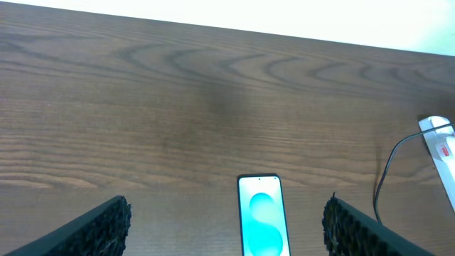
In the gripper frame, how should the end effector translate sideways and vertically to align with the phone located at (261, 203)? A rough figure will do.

5 cm to the right; 21 cm down

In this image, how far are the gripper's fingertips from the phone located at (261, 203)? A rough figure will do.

roughly 30 cm

